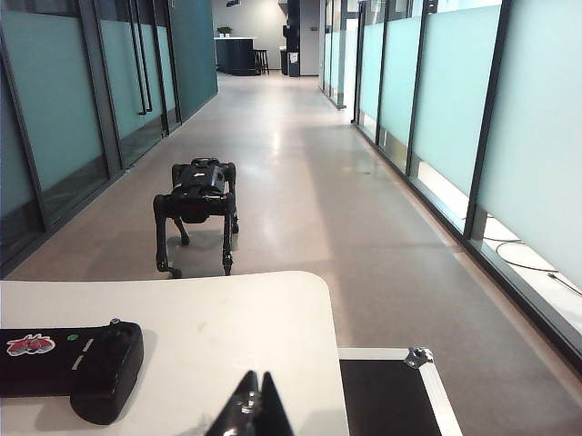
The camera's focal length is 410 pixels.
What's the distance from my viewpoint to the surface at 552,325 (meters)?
1.478 m
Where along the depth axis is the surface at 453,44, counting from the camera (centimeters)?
228.7 cm
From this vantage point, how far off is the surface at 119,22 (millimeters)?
3288 mm
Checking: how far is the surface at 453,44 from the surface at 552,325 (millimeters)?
1565 mm
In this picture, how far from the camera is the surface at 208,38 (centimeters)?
619.3 cm
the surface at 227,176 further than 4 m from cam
no
